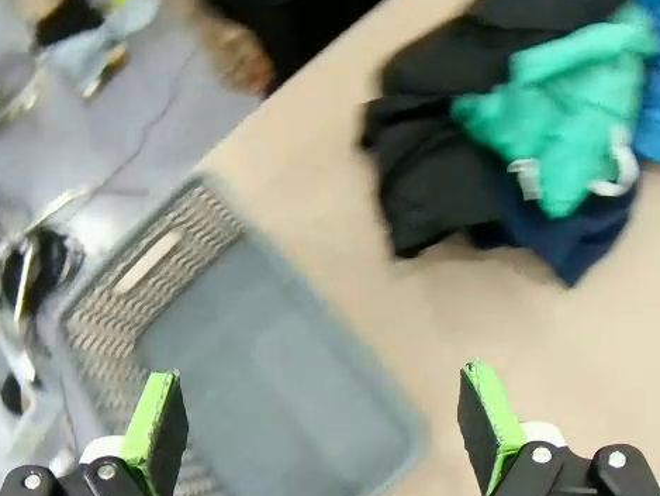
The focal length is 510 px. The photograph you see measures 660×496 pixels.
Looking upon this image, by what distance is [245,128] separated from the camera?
586 mm

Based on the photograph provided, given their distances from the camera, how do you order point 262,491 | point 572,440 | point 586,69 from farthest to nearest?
point 262,491 → point 572,440 → point 586,69

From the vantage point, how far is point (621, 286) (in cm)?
41.6

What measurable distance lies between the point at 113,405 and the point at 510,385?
0.37 m

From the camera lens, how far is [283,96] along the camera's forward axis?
583 mm

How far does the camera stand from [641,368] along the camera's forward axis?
391 mm

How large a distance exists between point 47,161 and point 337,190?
6.374ft

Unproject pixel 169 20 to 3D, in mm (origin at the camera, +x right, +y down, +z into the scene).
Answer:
(-698, -969, 1965)

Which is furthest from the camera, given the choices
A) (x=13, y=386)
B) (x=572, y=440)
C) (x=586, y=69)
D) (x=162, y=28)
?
(x=162, y=28)

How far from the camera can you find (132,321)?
52.1 centimetres

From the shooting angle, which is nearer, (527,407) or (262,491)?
(527,407)

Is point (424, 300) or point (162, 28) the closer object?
point (424, 300)

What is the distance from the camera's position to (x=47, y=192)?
1.92m

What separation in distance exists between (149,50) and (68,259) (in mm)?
925

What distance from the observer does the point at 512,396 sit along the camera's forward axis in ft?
1.39

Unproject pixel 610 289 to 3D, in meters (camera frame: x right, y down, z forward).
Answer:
(0.257, 0.040, 0.419)

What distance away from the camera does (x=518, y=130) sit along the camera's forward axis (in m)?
0.36

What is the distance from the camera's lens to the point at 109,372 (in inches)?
18.50

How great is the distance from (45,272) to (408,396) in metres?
1.80

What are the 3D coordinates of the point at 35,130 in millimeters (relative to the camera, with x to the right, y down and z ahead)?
(-1384, -538, 2069)

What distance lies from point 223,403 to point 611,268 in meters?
0.40

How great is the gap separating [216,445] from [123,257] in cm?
21.1
